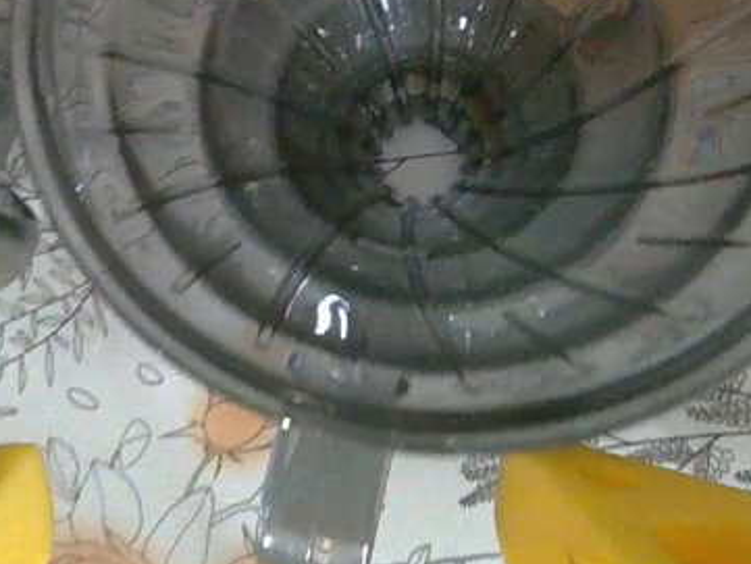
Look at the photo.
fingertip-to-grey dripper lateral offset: 4 centimeters to the right
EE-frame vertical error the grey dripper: 2 centimeters up
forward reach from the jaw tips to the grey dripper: 8 centimeters
